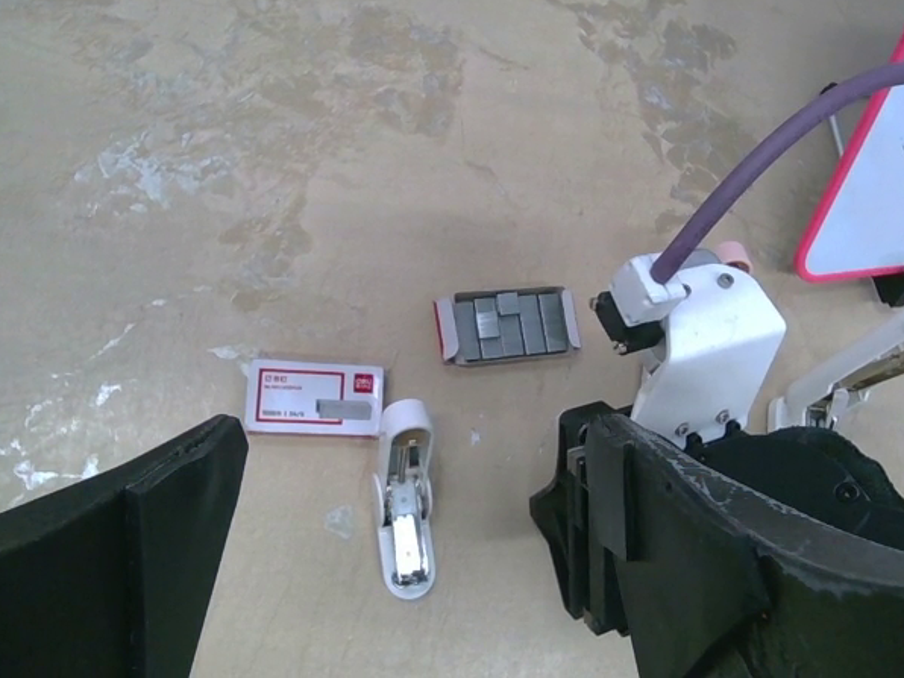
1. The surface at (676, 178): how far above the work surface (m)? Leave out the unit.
0.000
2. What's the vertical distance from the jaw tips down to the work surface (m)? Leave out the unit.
0.210
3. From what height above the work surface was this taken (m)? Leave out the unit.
0.357
